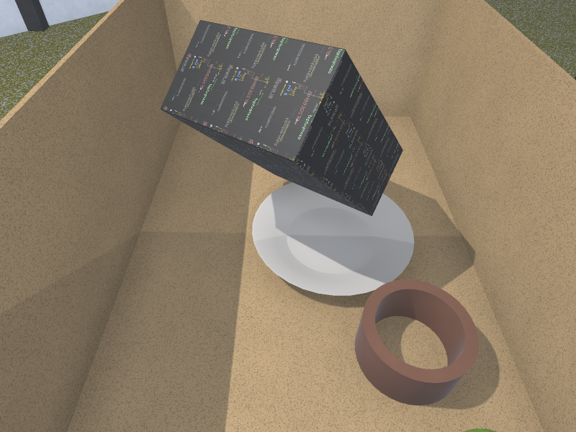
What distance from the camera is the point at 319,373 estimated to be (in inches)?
13.84

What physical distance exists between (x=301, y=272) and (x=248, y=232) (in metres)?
0.09

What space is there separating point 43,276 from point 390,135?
0.33 meters

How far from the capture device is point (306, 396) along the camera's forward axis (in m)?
0.34

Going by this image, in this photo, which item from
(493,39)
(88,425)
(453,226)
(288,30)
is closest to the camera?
(88,425)

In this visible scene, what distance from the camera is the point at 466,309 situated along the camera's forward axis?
15.84 inches

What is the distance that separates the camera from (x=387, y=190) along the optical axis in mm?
533

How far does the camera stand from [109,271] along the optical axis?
0.39 m

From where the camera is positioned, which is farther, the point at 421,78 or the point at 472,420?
the point at 421,78

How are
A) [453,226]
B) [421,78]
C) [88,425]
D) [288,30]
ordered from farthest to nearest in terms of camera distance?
[421,78], [288,30], [453,226], [88,425]

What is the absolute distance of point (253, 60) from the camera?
302 millimetres

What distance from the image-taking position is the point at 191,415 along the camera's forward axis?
324 millimetres

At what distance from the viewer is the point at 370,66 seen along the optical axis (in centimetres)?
61.0

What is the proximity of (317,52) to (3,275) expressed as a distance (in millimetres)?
253

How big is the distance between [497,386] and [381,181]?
0.740 ft

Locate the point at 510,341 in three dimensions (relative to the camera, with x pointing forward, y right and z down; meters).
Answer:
(0.370, 0.212, 0.120)

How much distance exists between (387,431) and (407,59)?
20.39 inches

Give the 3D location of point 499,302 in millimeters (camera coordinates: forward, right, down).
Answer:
(389, 212, 86)

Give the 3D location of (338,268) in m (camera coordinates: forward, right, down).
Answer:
(0.432, 0.057, 0.058)

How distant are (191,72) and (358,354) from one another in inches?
11.45

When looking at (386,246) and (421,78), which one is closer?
(386,246)

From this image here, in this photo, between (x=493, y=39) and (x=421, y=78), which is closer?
(x=493, y=39)

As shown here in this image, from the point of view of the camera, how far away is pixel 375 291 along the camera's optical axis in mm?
358
